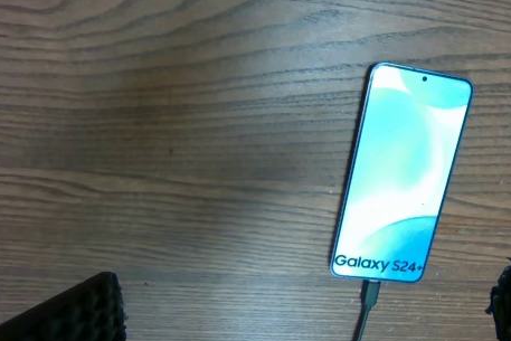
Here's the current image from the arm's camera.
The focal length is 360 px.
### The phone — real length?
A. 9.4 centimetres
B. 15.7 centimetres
B

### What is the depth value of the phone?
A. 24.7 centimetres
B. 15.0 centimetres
A

